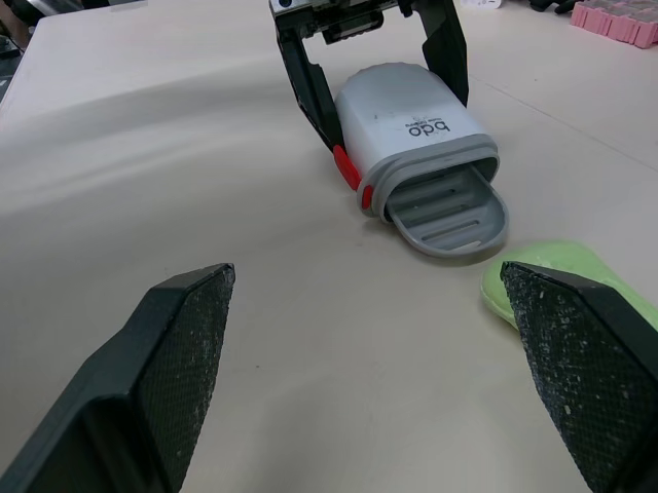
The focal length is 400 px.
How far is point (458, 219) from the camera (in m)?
0.197
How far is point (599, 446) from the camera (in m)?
0.067
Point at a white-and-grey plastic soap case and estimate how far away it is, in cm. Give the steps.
Pixel: (424, 159)
Endpoints: (358, 173), (495, 144)
Span in pixels = √((495 − 358)² + (173 − 144)²) = 140 px
True span ≈ 6.5 cm
Depth = focal length × true span / span in pixels = 400 × 6.5 / 140 = 18.6 cm
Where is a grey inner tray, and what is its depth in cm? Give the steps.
Pixel: (450, 215)
Endpoints: (400, 229), (500, 199)
Span in pixels = √((500 − 400)² + (229 − 199)²) = 104 px
True span ≈ 5.0 cm
Depth = focal length × true span / span in pixels = 400 × 5.0 / 104 = 19.2 cm
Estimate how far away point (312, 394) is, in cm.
14.1
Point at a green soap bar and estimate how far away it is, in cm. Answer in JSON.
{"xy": [570, 257], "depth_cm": 15.1}
